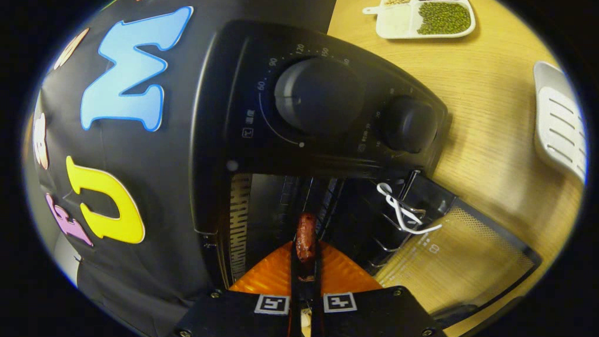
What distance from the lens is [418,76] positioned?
14.9 cm

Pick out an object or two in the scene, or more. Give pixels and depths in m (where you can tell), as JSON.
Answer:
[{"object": "white ribbed plate", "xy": [559, 120]}, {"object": "black electric oven", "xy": [254, 97], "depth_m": 0.069}, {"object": "wooden table", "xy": [489, 103]}, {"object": "brown sausage", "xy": [305, 236], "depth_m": 0.119}]

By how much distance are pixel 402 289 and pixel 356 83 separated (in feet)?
0.355

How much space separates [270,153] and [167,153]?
374 millimetres

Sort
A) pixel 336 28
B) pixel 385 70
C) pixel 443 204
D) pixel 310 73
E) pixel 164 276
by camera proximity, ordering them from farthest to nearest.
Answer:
pixel 164 276
pixel 336 28
pixel 443 204
pixel 385 70
pixel 310 73

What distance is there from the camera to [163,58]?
24.0 cm

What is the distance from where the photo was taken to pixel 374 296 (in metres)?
0.061

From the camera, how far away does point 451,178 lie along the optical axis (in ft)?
0.430

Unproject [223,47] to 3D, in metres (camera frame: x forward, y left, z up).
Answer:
(0.056, 0.030, 0.055)

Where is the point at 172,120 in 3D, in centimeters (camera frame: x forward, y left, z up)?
(31.2, 26.0, 10.9)

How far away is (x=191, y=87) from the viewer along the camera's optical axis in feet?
0.965

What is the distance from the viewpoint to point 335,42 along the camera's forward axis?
6.8 cm

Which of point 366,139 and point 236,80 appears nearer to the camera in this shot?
point 236,80

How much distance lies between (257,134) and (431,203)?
0.129 metres

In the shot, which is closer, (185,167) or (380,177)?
(380,177)

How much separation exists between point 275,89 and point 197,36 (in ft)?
1.189

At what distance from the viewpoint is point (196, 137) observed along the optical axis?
70 millimetres

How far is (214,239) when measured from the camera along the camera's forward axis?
95mm
